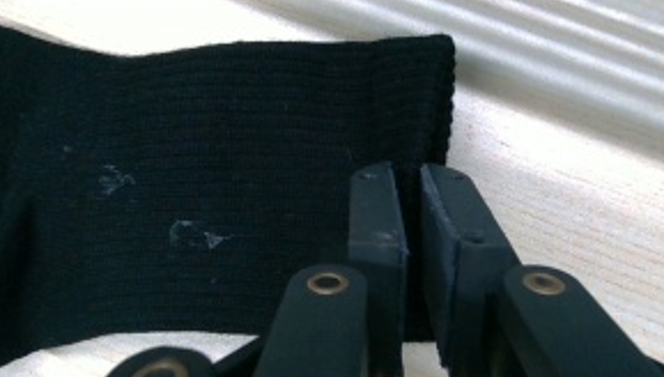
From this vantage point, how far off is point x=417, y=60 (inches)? Approximately 4.3 in.
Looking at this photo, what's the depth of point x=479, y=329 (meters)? About 0.075 m.
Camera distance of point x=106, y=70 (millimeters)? That's 135 mm.
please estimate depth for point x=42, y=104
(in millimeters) Roughly 140 mm.
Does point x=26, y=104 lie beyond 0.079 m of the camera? yes
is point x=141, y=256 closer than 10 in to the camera yes
